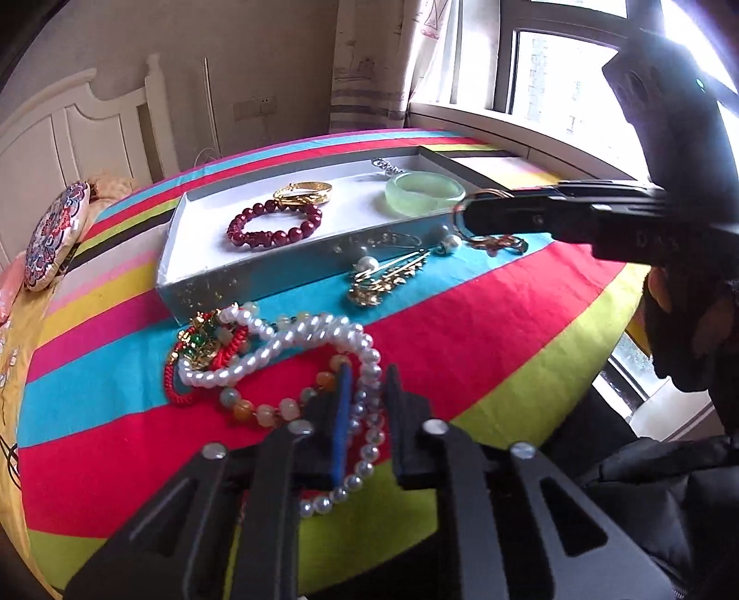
which one closer to camera, the spot at column 182, row 430 or the red-gold ornament @ column 204, row 345? spot at column 182, row 430
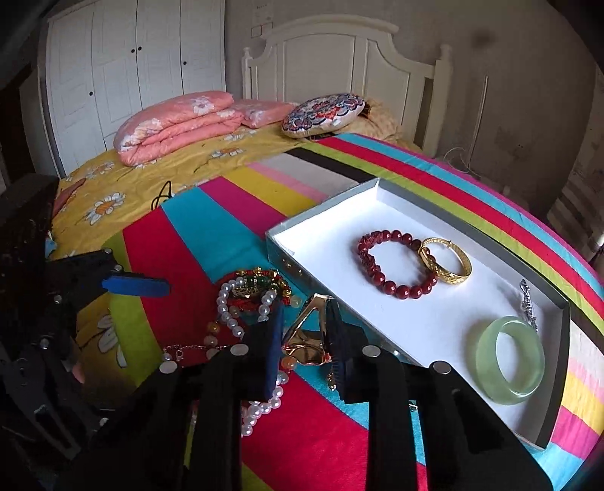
which one closer to camera, the striped cloth @ column 340, row 434 or the white-lined box @ column 378, row 185? striped cloth
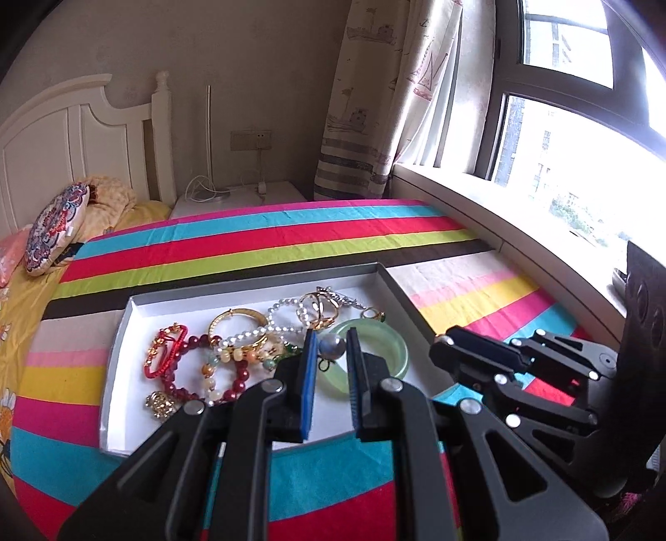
which one closer to camera, the nightstand @ column 237, row 199 or the grey pearl pendant @ column 333, row 347? grey pearl pendant
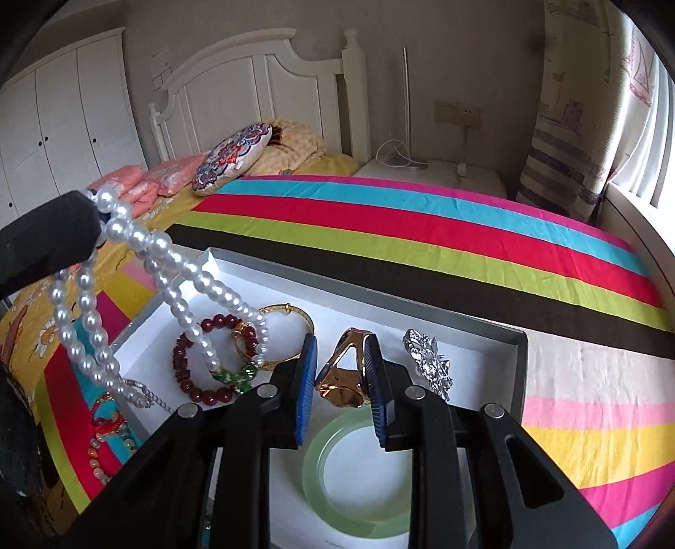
which one closer to camera, the spot at column 148, row 119 or the silver rhinestone brooch @ column 428, row 363? silver rhinestone brooch @ column 428, row 363
